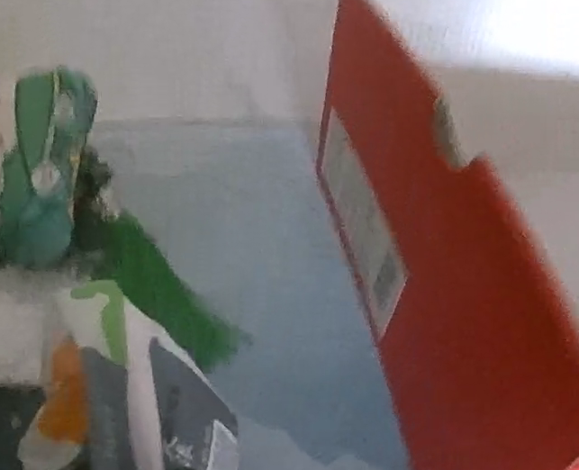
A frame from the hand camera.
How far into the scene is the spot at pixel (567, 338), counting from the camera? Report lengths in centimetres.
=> I'd estimate 14.6 cm.
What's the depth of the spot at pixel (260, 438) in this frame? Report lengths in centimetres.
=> Approximately 23.4 cm.
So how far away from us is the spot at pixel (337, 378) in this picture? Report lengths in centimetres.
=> The spot at pixel (337, 378) sits about 25.7 cm away.
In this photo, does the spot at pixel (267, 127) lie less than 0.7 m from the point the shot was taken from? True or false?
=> true
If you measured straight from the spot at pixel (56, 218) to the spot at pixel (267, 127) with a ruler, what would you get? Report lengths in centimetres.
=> Best guess: 15.2 cm.
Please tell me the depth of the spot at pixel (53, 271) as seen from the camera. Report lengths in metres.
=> Depth: 0.257 m.
